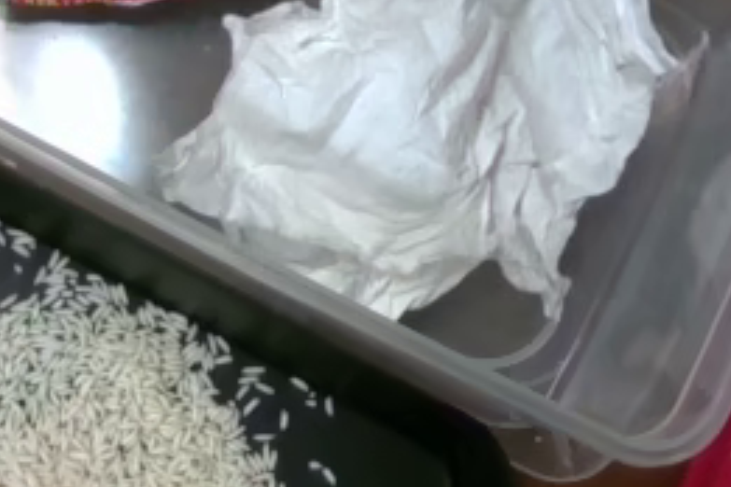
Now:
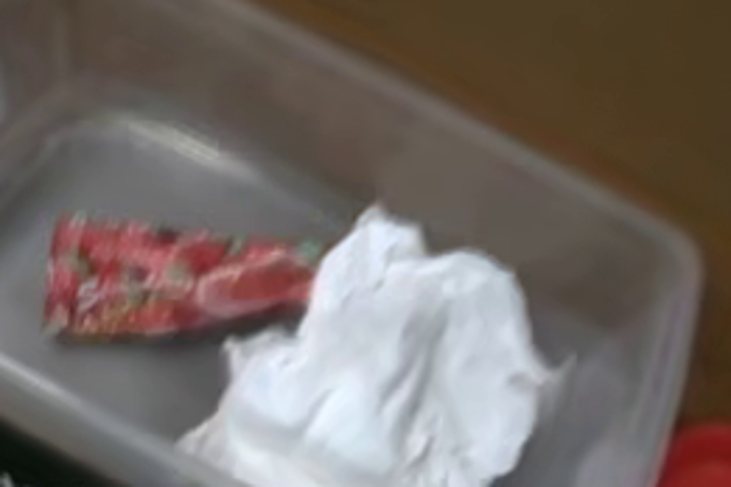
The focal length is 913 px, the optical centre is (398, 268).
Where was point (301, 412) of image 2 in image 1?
[323, 113]
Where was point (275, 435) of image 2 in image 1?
[289, 144]
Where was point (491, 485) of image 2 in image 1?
[582, 209]
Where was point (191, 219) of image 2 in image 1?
out of view
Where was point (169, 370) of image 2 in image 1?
[152, 51]
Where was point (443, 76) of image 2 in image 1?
out of view
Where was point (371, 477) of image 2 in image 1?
[417, 200]
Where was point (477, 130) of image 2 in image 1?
out of view
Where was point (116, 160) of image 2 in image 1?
out of view
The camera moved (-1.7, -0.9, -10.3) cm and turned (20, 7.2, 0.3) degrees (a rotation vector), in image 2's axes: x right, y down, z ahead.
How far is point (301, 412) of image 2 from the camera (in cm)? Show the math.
Match in image 1: (323, 113)
Lens distortion: small
Without the rotation = (323, 113) rotated by (-20, -7.2, -0.3) degrees = (204, 436)
Disparity in x = 204 - 301 = -97 px
Pixels from centre = 204 - 398 = -194 px
Depth = (focal length * move right - pixels from centre * move ahead) / disparity = (913 * (-1.7) - (-194) * (-10.3)) / (-97) = (-1552.1 - 1998.2) / (-97) = -3550.3 / (-97) = 36.6 cm
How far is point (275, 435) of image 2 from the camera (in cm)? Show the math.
Match in image 1: (289, 144)
Lens distortion: small
Without the rotation = (289, 144) rotated by (-20, -7.2, -0.3) degrees = (167, 469)
Disparity in x = 167 - 275 = -108 px
Pixels from centre = 167 - 398 = -231 px
Depth = (focal length * move right - pixels from centre * move ahead) / disparity = (913 * (-1.7) - (-231) * (-10.3)) / (-108) = (-1552.1 - 2379.3) / (-108) = -3931.4 / (-108) = 36.4 cm
